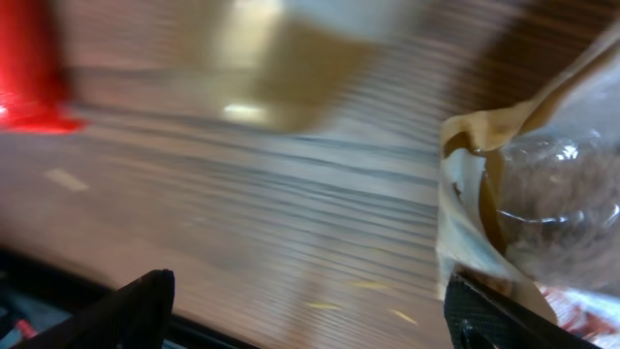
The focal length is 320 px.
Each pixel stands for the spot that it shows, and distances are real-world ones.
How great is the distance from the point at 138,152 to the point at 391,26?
13.0 centimetres

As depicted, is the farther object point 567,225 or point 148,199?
point 148,199

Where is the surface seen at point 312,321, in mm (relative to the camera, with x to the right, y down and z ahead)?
(3, 94, 198)

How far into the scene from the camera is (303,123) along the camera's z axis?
12.2 centimetres

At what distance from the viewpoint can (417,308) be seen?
6.46 inches

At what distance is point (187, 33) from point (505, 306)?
12.7 centimetres

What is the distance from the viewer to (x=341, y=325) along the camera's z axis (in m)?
0.191

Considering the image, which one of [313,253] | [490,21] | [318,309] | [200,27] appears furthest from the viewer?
[318,309]

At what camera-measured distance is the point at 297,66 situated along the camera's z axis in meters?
0.110

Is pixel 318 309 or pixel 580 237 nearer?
pixel 580 237

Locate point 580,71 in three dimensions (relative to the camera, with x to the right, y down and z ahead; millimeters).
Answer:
(77, -29, 87)

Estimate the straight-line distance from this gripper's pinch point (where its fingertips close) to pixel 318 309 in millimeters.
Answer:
106

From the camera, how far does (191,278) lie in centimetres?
21.0

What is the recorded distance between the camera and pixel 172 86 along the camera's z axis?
0.129m

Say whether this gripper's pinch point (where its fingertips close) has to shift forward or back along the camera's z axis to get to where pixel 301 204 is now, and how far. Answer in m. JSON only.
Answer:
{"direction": "forward", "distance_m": 0.050}

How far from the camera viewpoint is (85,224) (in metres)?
0.208

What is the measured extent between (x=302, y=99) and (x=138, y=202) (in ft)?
0.400

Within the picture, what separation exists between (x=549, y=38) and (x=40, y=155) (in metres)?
0.241

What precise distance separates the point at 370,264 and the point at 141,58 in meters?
0.137

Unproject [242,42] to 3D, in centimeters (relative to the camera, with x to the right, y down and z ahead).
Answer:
(-2.3, -4.6, 11.0)

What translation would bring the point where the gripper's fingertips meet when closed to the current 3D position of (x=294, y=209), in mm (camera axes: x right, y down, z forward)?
(-6, -18, 53)

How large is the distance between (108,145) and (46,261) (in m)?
0.175

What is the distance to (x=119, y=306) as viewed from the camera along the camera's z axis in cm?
7.0

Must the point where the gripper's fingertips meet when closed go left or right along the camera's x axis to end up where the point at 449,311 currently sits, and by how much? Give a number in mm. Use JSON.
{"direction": "right", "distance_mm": 42}

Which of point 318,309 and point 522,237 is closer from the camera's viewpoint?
point 522,237

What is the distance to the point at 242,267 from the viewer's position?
0.609 ft

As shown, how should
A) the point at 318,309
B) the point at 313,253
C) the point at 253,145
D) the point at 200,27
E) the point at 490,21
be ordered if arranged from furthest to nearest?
the point at 318,309
the point at 313,253
the point at 253,145
the point at 200,27
the point at 490,21
